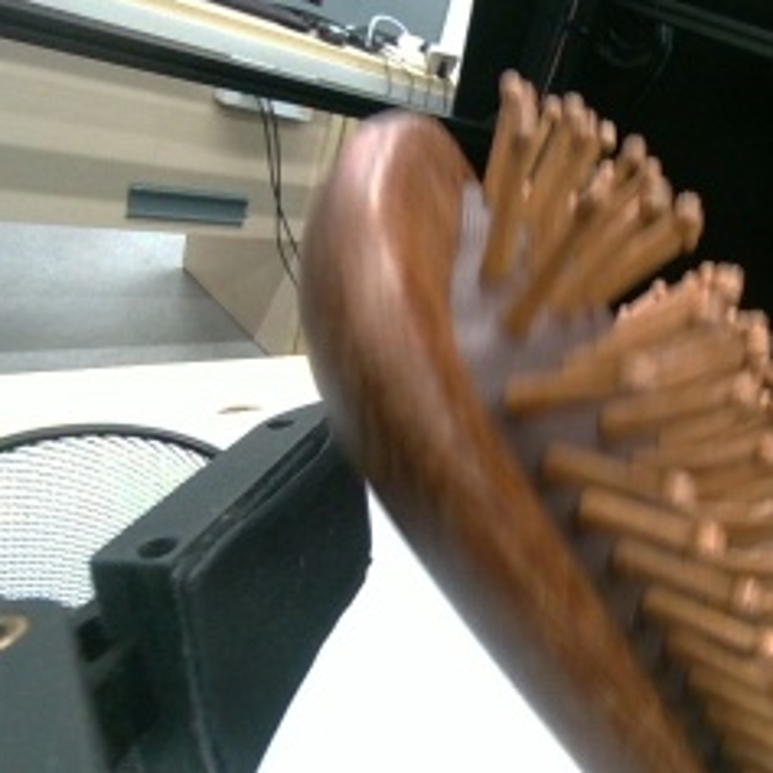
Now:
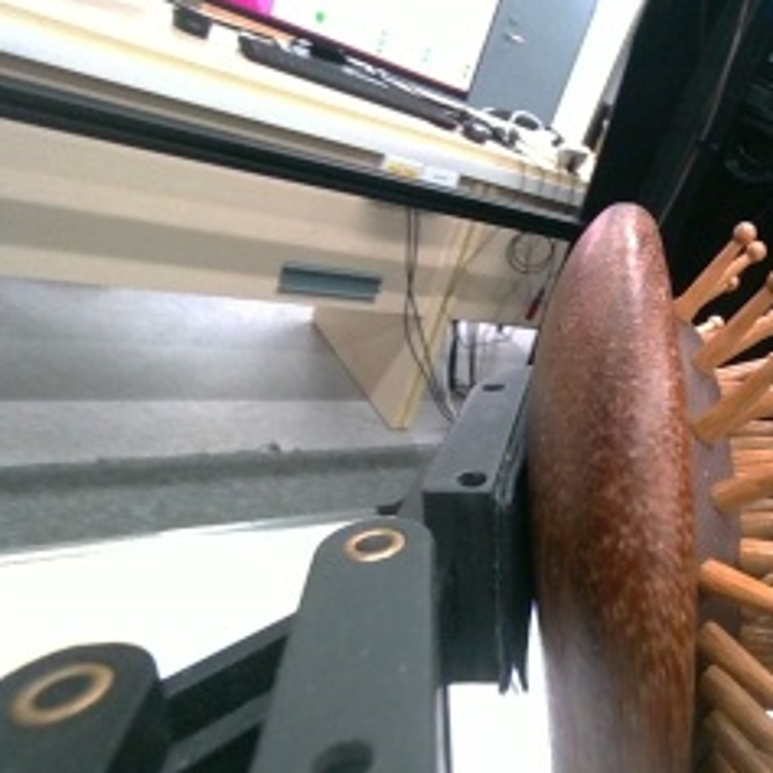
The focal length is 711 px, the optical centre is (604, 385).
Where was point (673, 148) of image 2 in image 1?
[542, 34]
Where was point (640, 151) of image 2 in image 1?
[507, 40]
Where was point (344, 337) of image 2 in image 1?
[219, 280]
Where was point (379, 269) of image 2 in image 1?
[242, 189]
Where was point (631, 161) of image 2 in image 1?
[498, 53]
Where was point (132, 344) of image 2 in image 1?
out of view
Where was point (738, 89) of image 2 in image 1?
out of view
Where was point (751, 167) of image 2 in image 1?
[625, 52]
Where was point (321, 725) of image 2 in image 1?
on the gripper
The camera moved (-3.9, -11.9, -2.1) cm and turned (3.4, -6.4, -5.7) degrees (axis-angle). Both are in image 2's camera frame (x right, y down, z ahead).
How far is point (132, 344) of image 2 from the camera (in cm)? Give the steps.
In image 1: out of view, so can't triangulate
Depth ~ 164.9 cm
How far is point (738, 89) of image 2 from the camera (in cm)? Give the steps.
In image 1: out of view, so can't triangulate
Depth ~ 133.9 cm
